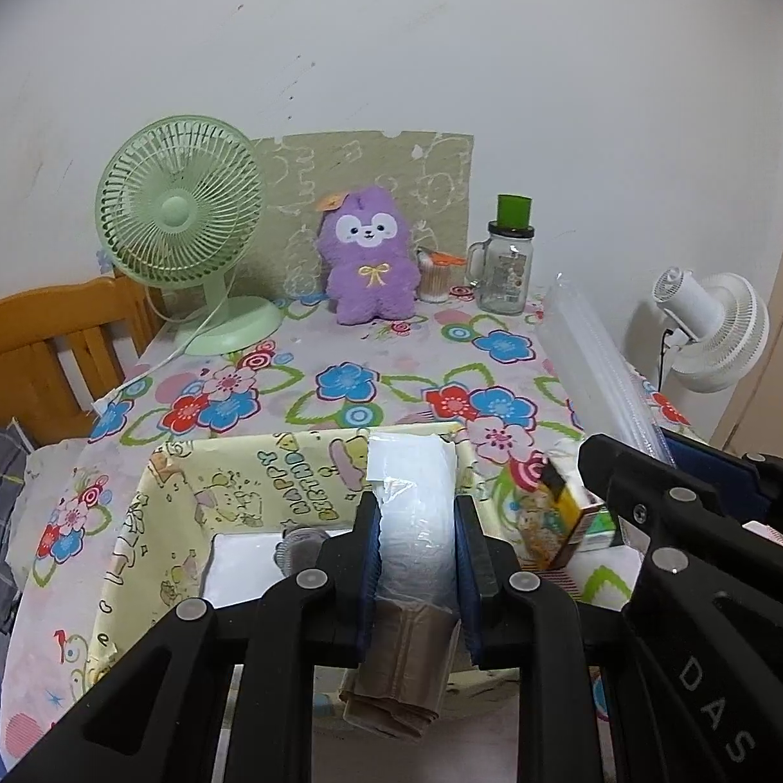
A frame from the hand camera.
After turning the printed photo 360 degrees, which side of the green fan is the purple plush on, right or left?
right
If the image were spun a whole turn in its own plane, would the green fan lie to the left or right of the purple plush?
left
